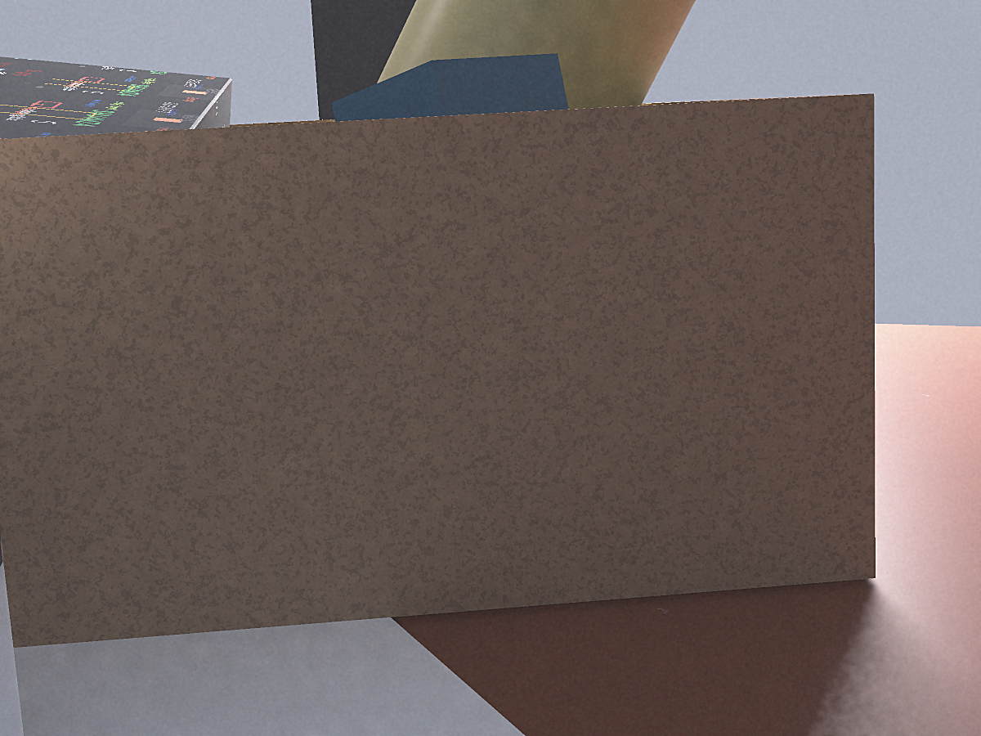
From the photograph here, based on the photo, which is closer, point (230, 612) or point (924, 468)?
point (230, 612)

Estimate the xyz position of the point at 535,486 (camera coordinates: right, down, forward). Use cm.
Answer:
(1.1, 2.9, 34.6)

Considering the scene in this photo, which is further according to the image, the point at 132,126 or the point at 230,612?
the point at 132,126

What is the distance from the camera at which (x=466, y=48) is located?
48.1 centimetres

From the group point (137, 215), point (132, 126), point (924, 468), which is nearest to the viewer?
point (137, 215)

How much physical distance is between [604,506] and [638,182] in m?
0.08

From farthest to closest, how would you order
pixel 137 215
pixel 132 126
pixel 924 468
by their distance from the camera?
pixel 924 468, pixel 132 126, pixel 137 215

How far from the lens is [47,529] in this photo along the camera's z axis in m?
0.34

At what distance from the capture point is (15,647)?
34.1 centimetres

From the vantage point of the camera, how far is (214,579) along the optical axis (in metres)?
0.34

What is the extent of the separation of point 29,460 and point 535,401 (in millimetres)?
120

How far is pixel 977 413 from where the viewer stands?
536 millimetres

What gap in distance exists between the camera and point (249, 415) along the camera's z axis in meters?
0.34

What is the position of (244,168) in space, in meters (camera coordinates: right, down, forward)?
(-0.057, -0.046, 0.327)

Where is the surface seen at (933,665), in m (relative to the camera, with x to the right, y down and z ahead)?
(0.095, 0.064, 0.305)

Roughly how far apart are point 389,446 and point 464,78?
108 millimetres

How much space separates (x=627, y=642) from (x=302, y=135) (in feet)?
0.45

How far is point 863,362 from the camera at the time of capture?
0.35 m

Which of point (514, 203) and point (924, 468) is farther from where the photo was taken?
point (924, 468)

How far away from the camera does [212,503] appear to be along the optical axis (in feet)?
1.11

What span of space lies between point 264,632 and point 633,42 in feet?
0.82

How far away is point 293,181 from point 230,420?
2.29 inches

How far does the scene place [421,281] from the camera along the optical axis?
1.099ft
